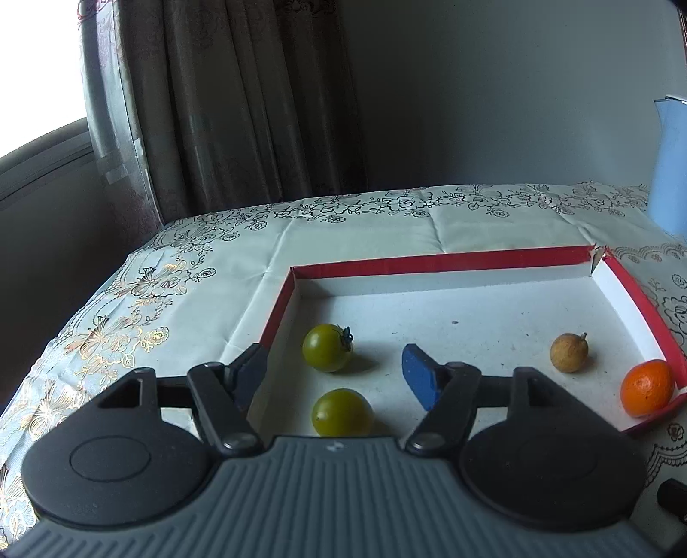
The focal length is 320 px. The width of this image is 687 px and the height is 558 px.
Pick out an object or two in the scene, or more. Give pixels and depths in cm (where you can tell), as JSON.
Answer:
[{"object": "orange", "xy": [647, 389]}, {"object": "white floor", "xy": [444, 315], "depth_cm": 25.1}, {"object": "brown longan", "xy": [569, 353], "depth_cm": 16.9}]

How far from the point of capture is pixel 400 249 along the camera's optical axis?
35.3 centimetres

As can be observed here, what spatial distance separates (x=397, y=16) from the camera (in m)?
0.827

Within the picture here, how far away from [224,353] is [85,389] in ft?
0.512

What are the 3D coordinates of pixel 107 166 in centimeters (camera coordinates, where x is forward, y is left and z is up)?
(54.1, 49.3, 22.9)

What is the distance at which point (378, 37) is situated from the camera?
0.907 metres

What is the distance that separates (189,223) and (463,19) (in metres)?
1.010

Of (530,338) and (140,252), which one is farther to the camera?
(140,252)

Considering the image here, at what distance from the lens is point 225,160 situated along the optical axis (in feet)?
2.201

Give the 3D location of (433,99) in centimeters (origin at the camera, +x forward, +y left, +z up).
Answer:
(93.6, -33.7, 58.4)

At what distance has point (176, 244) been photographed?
1.510 feet

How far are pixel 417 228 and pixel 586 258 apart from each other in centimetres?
21.0

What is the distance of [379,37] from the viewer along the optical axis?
0.902 meters

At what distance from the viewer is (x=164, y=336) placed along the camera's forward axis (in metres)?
0.281

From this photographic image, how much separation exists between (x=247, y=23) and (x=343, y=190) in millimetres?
726

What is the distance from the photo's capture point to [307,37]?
0.844 meters

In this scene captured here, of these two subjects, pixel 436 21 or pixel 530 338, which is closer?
pixel 530 338
